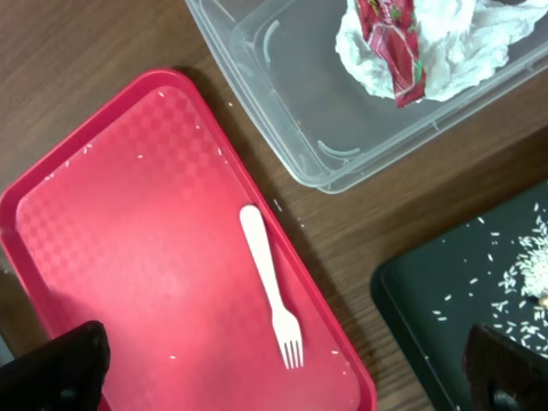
Q: Compute the norm of the vector from the spot at pixel column 332, row 203 to the spot at pixel column 31, row 104. [mm] No need to be exact.
A: 371 millimeters
Q: Estimate the camera's range to the spot at pixel column 327, row 339. [mm] No need to be exact.
A: 352 millimeters
Q: As seen in the photo, which lies farther from the camera: the spot at pixel column 31, row 104 or the spot at pixel column 472, row 222?
A: The spot at pixel column 31, row 104
